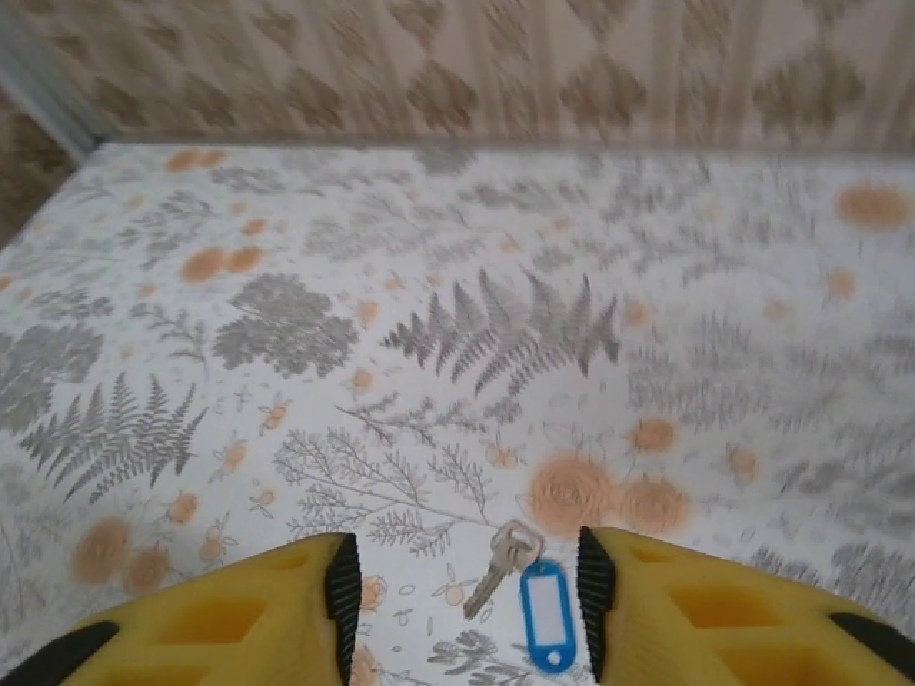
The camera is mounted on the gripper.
Q1. Is the small metal key within 0.5 meters of the gripper's fingertips, taking the shortest straight path?
A1. yes

Q2. Given the fingertips' 0.49 meters straight-line range, does the blue plastic tag lie out of range?
A2. no

